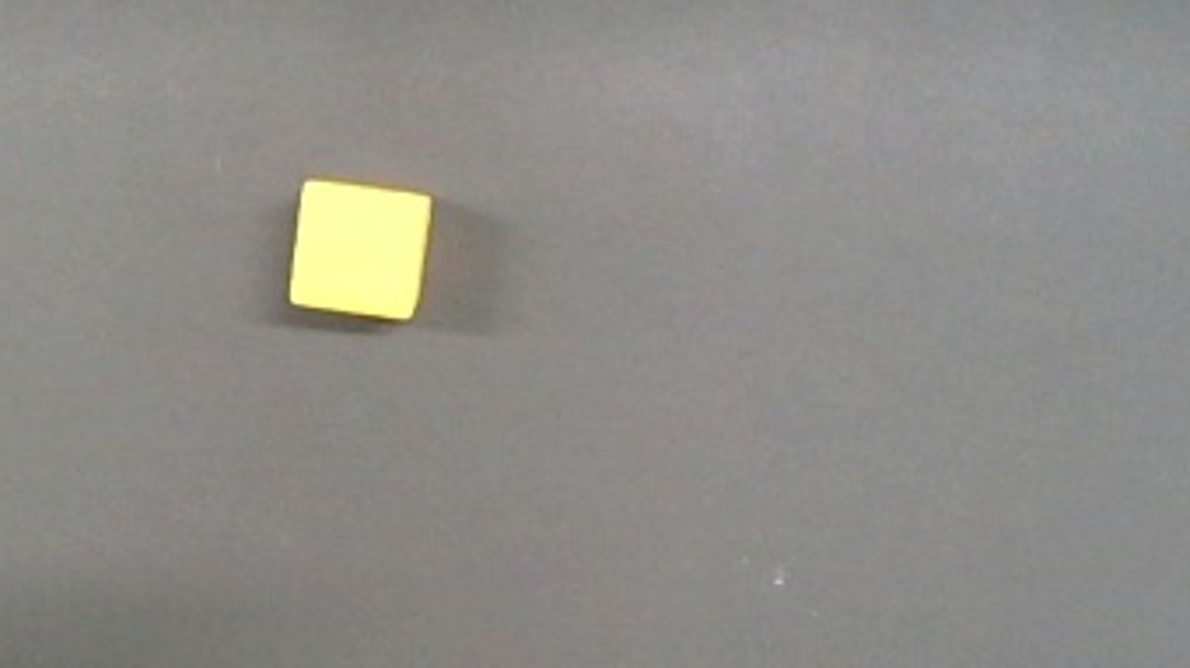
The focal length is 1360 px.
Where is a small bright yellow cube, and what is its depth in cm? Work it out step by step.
Position in the image: (358, 246)
Edges: (294, 241), (426, 259)
Size in pixels = √((426 − 294)² + (259 − 241)²) = 133 px
Real size ≈ 5.3 cm
Distance from the camera = focal length × real size / size in pixels = 1360 × 5.3 / 133 = 54.2 cm
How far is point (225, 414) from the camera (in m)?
0.600
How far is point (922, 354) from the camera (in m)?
0.585
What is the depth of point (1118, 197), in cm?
57.5
